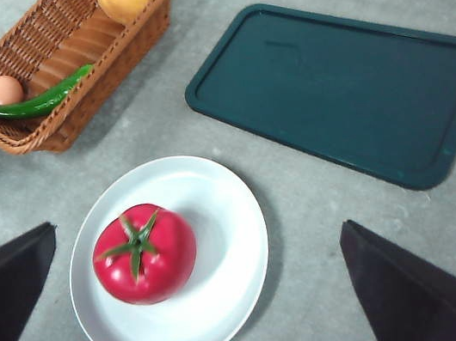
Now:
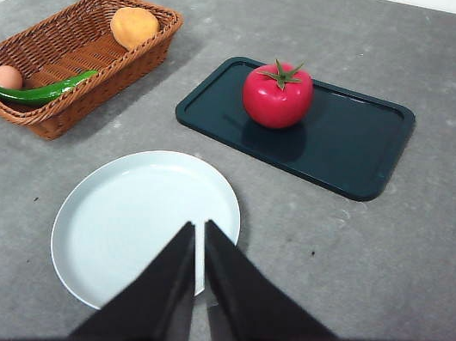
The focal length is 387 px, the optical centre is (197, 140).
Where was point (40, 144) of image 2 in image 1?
[52, 160]
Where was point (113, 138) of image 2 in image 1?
[123, 141]
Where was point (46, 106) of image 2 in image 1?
[40, 128]
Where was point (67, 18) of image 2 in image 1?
[53, 0]
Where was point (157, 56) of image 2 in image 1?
[157, 26]
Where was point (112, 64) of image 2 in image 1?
[102, 57]
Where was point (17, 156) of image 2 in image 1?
[32, 177]
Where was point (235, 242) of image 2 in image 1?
[265, 269]
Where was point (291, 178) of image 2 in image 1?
[329, 167]
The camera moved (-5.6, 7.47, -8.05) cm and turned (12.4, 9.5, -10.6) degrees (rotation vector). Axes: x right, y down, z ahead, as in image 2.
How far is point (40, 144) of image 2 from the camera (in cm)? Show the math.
In image 1: (52, 160)
Lens distortion: small
With the camera's turn undone = (52, 160) rotated by (-12.4, -9.5, 10.6) degrees = (-42, 214)
Disparity in x = -42 - 40 = -82 px
Pixels from centre = -42 - 197 = -239 px
Depth = (focal length × move right - pixels from centre × move ahead) / disparity = (387 × (-5.6) - (-239) × (-8.05)) / (-82) = (-2167.2 - 1923.95) / (-82) = -4091.15 / (-82) = 49.9 cm
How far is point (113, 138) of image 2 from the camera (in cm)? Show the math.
In image 1: (123, 141)
Lens distortion: small
With the camera's turn undone = (123, 141) rotated by (-12.4, -9.5, 10.6) degrees = (45, 207)
Disparity in y = 207 - 138 = 69 px
Pixels from centre = 207 - 140 = 67 px
Depth = (focal length × move down - pixels from centre × move ahead) / disparity = (387 × 7.47 - 67 × (-8.05)) / 69 = (2890.89 - (-539.35)) / 69 = 3430.24 / 69 = 49.7 cm
